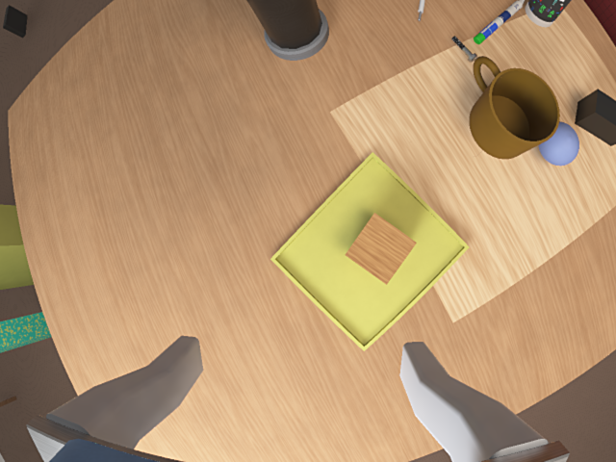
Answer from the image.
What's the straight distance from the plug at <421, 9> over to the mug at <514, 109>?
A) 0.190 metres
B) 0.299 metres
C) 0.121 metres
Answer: A
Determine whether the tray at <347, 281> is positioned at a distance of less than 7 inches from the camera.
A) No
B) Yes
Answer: A
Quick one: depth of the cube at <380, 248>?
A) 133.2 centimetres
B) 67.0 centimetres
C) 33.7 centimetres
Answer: C
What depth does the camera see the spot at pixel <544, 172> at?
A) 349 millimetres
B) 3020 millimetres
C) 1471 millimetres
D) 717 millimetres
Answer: A
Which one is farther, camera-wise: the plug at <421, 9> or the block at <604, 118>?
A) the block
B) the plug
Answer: B
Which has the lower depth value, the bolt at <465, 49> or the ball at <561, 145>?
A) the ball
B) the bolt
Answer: A
